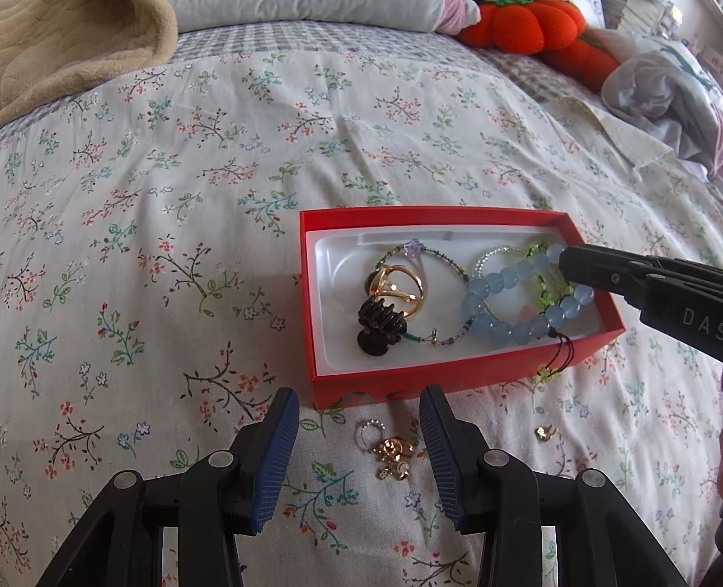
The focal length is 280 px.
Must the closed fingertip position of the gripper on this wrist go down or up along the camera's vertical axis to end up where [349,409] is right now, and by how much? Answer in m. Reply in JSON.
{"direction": "down", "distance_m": 0.023}

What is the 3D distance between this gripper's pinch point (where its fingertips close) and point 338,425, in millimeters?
51

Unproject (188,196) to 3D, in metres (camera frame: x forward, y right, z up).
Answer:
(0.237, -0.143, 0.089)

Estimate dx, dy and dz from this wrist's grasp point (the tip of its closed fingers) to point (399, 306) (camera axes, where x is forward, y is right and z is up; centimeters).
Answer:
(3.8, 1.9, 3.4)

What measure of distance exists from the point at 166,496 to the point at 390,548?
126mm

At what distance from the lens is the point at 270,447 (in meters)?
0.081

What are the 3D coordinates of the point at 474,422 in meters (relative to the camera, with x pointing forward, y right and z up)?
(0.173, 0.064, -0.067)

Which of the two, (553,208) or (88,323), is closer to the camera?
(88,323)

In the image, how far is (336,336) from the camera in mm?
156

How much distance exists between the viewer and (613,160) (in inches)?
14.56

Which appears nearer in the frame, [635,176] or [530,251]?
[530,251]

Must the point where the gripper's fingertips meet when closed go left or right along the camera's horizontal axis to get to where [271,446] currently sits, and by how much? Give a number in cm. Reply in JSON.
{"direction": "left", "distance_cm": 2.4}

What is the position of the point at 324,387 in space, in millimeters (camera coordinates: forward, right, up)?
(135, -16, -35)

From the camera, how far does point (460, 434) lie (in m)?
0.085

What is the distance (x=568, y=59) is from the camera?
0.509 m

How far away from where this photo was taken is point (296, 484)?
5.92 inches

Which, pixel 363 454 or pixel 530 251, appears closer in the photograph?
pixel 363 454

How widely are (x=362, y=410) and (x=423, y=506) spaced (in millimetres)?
64

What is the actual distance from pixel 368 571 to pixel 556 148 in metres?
0.497

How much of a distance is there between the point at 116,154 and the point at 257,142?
17.7 centimetres

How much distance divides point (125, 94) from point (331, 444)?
42.7 centimetres

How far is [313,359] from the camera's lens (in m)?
0.130

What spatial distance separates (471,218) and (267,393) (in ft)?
0.505

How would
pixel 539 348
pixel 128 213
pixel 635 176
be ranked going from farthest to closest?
pixel 635 176 > pixel 128 213 > pixel 539 348

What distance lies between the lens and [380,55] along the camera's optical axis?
0.355 meters

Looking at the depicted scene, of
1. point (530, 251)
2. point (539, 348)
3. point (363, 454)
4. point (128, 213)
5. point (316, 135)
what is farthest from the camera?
point (316, 135)

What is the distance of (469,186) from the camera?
27.5 centimetres
